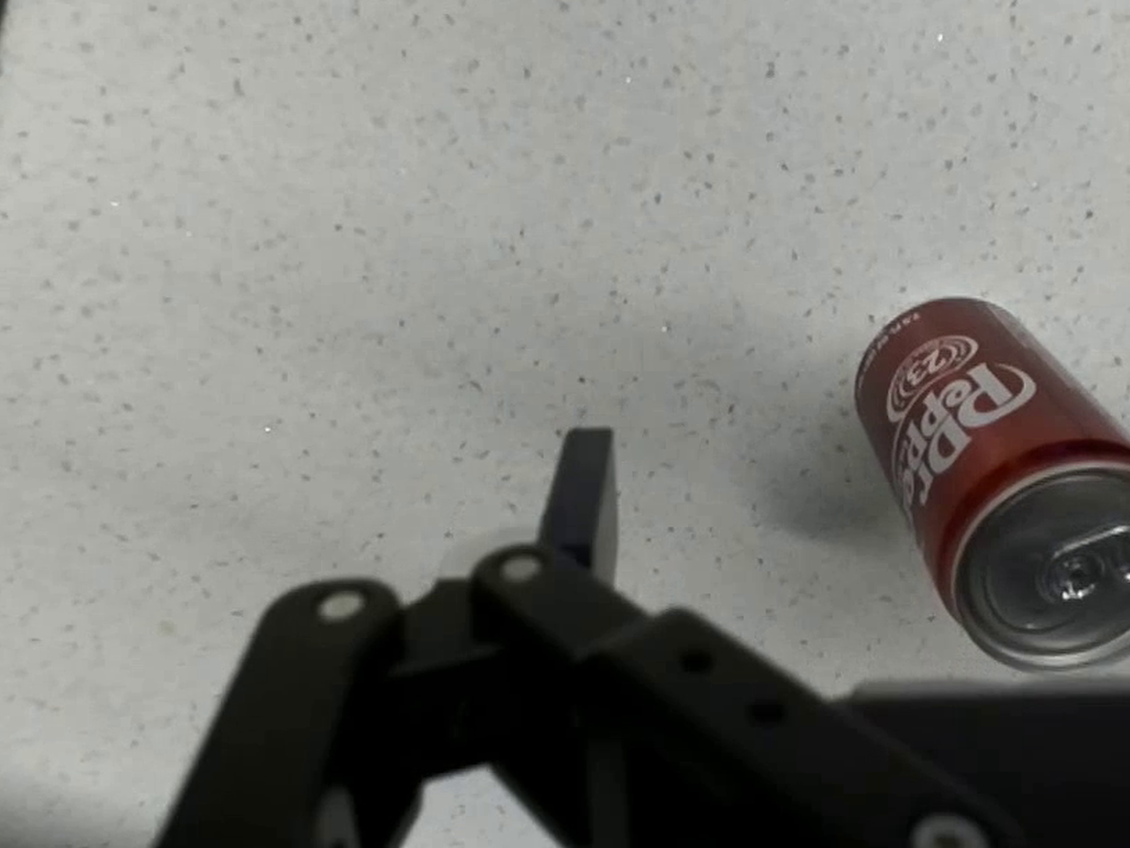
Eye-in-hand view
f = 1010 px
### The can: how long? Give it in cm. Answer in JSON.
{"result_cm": 10.7}

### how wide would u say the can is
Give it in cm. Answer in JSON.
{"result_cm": 5.2}

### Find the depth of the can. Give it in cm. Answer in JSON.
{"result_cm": 21.3}

